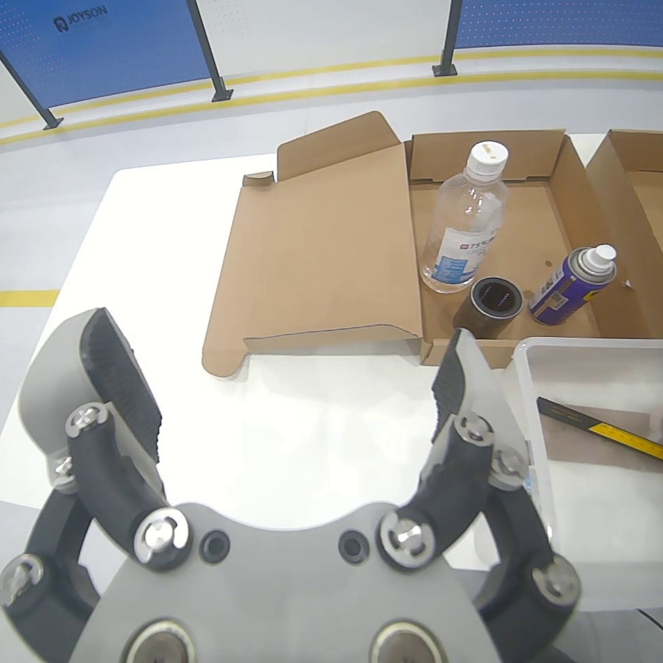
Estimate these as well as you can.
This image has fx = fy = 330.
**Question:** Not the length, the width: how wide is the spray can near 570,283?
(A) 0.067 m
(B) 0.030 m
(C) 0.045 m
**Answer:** C

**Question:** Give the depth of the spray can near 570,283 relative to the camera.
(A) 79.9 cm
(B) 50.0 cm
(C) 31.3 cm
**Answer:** C

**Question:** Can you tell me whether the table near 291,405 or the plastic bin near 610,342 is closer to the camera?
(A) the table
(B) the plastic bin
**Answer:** B

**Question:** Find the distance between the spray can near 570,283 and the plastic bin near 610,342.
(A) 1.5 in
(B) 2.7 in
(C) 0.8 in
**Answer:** B

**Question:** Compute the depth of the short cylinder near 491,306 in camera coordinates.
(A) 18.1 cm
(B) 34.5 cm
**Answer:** B

